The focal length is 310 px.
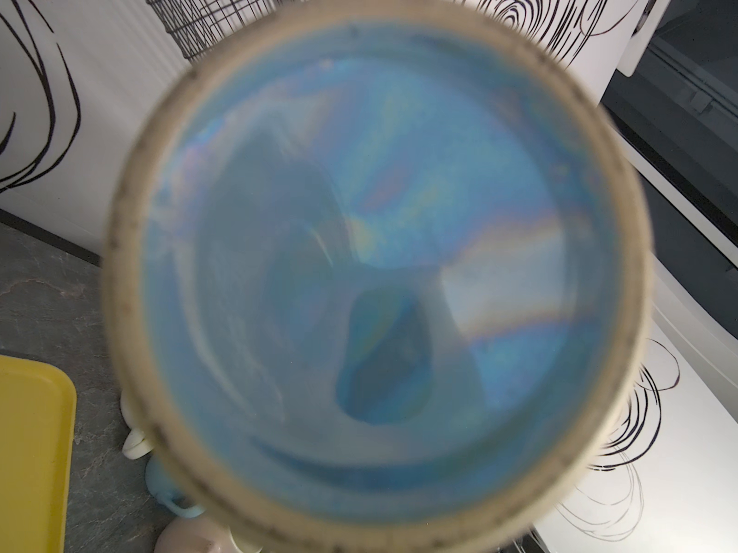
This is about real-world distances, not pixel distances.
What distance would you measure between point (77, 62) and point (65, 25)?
0.030 meters

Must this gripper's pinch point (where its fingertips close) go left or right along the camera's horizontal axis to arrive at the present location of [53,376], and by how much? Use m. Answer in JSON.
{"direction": "left", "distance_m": 0.328}

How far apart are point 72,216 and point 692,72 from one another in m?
2.698

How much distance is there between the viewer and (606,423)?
7.4 centimetres

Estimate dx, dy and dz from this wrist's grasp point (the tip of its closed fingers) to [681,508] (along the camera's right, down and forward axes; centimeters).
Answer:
(63.7, 39.2, 48.9)

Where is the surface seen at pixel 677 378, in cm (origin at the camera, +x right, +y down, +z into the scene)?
(71.9, 22.2, 66.6)

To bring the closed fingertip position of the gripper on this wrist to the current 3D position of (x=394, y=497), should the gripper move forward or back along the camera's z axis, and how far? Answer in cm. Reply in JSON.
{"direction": "back", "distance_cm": 2.3}

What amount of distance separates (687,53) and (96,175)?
2678mm

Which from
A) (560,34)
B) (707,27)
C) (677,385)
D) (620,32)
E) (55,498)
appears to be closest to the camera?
(55,498)

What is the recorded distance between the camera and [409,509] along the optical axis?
0.066 meters

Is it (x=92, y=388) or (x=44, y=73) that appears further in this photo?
(x=92, y=388)

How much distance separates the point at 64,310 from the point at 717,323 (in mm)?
2773

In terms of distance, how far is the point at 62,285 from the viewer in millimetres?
405

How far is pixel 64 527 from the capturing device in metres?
0.290

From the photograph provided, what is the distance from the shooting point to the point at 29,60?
12.73 inches

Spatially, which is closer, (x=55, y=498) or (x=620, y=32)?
(x=55, y=498)

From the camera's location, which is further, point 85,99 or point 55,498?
point 85,99

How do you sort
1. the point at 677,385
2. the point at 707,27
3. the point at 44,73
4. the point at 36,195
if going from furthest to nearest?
the point at 707,27 > the point at 677,385 > the point at 36,195 > the point at 44,73

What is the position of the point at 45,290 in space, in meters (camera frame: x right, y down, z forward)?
(-0.372, 0.015, 0.384)

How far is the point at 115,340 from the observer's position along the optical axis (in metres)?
0.078

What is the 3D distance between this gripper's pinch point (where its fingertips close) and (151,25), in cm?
43.8

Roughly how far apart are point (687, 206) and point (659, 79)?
0.850 m

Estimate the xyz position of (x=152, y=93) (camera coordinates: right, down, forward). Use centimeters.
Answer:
(-24.8, -19.7, 37.8)

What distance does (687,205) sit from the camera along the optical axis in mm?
1522

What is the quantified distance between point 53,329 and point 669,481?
107.6cm

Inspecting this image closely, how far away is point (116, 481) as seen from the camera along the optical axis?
14.14 inches

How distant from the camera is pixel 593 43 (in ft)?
1.665
